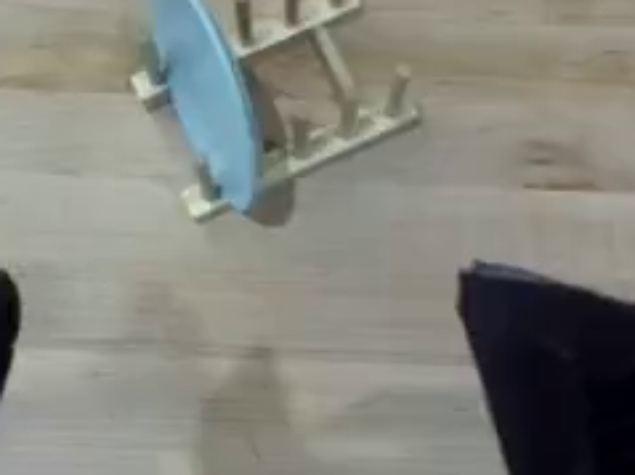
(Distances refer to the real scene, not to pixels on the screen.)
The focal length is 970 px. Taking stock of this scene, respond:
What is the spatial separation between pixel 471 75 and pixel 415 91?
0.100 feet

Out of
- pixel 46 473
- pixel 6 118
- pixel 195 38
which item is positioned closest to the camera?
pixel 195 38

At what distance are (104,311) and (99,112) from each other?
0.348 ft

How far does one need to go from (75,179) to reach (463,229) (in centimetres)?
20.1

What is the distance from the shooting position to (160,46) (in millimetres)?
479

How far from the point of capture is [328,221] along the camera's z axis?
49.8 centimetres

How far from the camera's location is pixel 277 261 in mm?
493

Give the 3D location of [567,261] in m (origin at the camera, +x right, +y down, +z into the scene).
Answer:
(0.123, 0.012, 0.499)

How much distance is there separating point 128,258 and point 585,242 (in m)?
0.23

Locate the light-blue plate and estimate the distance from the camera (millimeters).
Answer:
(200,91), 453 millimeters

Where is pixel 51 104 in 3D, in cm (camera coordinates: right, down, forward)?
(-14.1, -7.1, 50.5)

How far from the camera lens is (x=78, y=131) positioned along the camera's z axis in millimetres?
502

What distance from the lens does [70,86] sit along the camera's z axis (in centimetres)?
50.7

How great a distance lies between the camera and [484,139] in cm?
51.1

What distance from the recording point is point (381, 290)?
492mm

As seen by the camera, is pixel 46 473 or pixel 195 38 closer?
pixel 195 38

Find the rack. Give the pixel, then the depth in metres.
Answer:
(285,99), 0.510 metres

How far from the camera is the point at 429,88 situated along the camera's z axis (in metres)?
0.52

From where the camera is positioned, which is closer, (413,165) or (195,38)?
(195,38)
